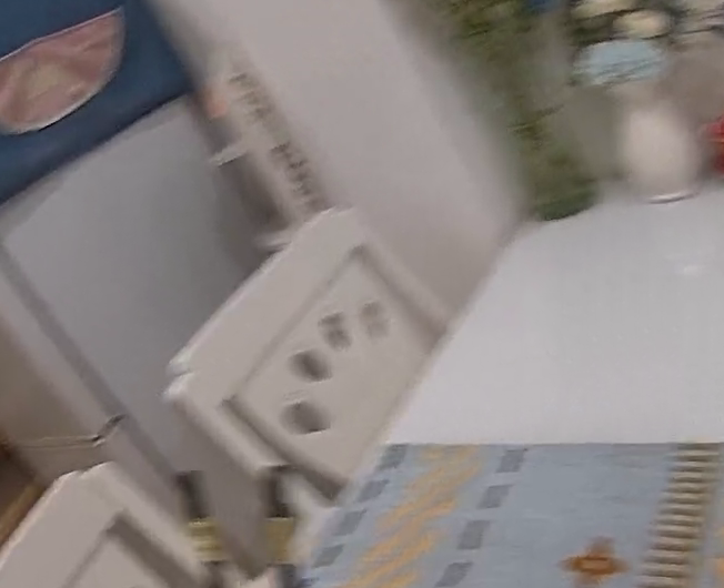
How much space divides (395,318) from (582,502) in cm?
45.2

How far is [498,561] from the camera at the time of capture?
1.486 feet

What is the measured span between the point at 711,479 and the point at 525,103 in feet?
2.059

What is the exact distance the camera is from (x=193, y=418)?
0.647 m

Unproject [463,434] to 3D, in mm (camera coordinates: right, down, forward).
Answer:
(93, 128, 613)

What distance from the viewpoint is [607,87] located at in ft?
2.642

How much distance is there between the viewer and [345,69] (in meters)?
0.901

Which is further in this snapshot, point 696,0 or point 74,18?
point 74,18

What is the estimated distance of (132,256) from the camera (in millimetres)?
1156

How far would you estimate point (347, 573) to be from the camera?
51.4 cm

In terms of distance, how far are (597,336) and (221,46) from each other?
0.692 metres

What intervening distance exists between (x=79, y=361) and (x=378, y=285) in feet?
1.724

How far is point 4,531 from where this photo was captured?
1.431m

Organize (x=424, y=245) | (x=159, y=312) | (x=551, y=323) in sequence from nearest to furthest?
(x=551, y=323) → (x=424, y=245) → (x=159, y=312)

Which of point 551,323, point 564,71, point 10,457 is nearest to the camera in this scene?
point 551,323

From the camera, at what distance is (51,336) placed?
3.385 ft

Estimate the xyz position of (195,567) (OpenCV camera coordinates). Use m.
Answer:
(-0.166, 0.256, 0.609)

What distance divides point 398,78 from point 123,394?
2.198 ft

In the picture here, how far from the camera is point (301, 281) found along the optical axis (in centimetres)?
80.0

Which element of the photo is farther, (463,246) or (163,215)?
(163,215)

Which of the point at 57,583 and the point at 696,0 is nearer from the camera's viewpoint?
the point at 57,583

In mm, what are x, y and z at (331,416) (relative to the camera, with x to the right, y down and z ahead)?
(-34, 136, 755)

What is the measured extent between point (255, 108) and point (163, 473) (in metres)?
0.628
